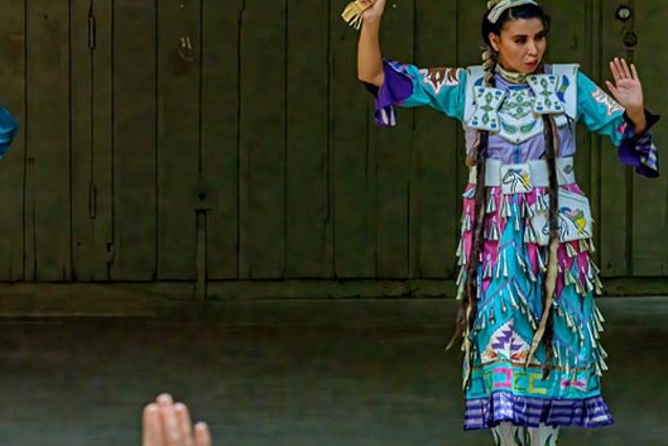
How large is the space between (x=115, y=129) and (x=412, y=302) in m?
2.05

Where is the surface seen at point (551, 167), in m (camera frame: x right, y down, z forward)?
(0.66, -0.17, 12.24)

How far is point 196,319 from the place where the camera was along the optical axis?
73.2 ft

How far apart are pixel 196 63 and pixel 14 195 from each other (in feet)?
4.40

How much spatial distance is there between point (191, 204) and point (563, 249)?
37.6 feet

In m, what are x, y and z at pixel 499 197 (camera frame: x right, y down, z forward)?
(0.51, -0.08, 12.31)

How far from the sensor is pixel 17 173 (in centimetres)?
2370

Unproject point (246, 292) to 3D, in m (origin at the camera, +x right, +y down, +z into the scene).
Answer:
(-0.52, 0.41, 23.71)

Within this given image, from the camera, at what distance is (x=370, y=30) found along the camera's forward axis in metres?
11.9

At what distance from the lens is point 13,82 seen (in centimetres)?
2360

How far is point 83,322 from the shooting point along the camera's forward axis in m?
22.2

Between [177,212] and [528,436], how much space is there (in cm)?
1141

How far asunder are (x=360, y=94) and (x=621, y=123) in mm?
11196

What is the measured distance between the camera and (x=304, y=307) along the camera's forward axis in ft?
75.8

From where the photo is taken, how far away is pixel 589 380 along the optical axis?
12.4 metres

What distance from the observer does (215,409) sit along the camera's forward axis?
15815 millimetres

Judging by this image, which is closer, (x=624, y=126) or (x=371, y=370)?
(x=624, y=126)

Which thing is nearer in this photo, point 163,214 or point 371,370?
point 371,370

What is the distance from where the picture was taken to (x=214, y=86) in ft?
77.4

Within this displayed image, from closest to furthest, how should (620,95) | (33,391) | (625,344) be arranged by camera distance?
(620,95), (33,391), (625,344)

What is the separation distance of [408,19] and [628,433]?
9.09 m

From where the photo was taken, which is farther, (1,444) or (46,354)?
(46,354)

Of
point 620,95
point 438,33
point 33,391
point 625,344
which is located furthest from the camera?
point 438,33
